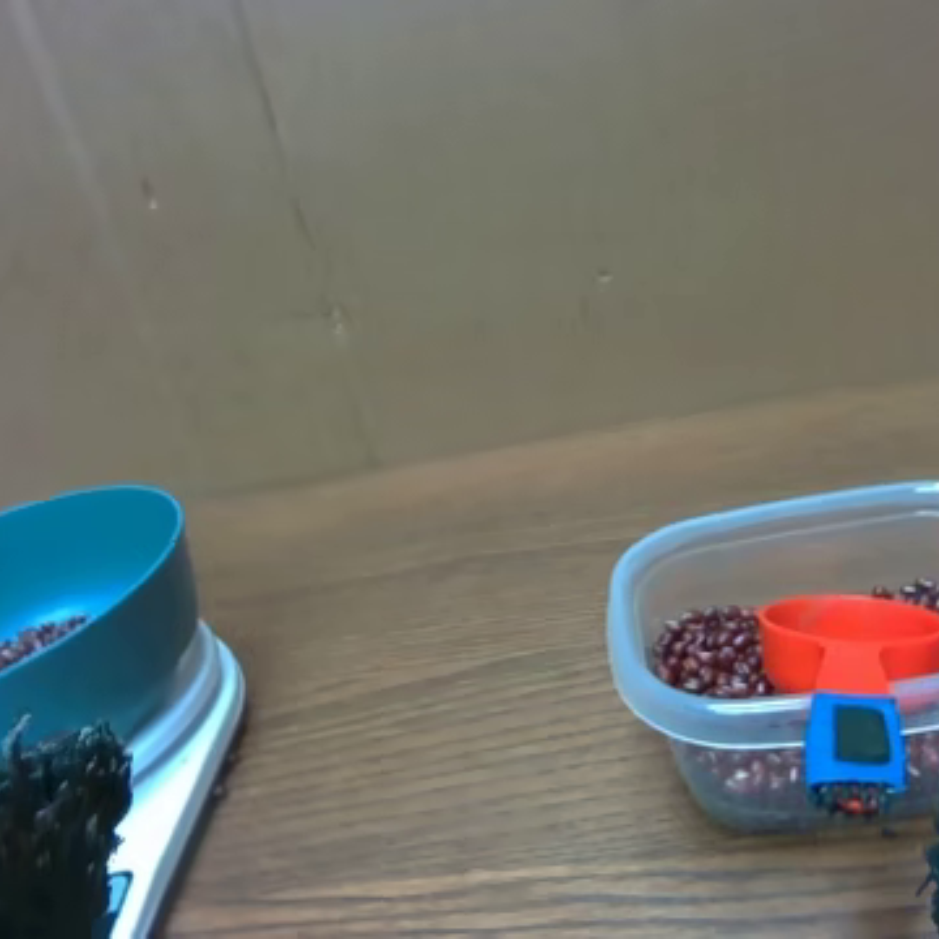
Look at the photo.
Left or right of the claw is the orange-red scoop?
Answer:
Right.
In which lateral direction, left or right, does the blue bowl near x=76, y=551 sit relative to the gripper?
Answer:
Left.
How far ahead along the tool axis is the blue bowl from the TCP (centimetres)? Roughly is fine. Spell it out.
Answer:
Thirty centimetres.
